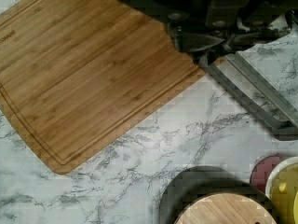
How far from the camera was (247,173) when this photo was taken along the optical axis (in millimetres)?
512

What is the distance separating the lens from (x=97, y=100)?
50.4cm

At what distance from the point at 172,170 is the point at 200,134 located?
0.08 metres

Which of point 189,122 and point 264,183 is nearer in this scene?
point 264,183

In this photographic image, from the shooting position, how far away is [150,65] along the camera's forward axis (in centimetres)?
50.7

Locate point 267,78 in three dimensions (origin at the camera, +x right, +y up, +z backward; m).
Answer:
(0.217, 0.060, -0.523)

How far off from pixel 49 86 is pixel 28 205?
210 millimetres

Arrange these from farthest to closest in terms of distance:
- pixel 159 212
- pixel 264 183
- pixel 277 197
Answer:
pixel 159 212, pixel 264 183, pixel 277 197

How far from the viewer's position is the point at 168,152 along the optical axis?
51.3cm

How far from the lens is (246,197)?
1.157ft

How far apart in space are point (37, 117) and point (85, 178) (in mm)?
136

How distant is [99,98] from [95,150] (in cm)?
9.1

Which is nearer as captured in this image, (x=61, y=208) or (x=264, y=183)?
(x=264, y=183)

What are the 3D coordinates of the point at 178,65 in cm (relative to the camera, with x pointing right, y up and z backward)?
(5.2, 8.2, -50.6)

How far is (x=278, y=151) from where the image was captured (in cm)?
51.5

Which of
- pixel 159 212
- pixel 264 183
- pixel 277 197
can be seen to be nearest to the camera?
pixel 277 197

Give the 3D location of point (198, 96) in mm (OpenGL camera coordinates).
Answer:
(90, 28, -519)

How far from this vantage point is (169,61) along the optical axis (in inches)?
19.95

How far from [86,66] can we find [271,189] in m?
0.36

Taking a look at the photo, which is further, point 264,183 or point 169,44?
point 169,44

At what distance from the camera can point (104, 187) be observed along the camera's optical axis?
1.669ft

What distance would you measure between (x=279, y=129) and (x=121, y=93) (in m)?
0.27

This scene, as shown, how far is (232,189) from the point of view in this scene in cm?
36.4
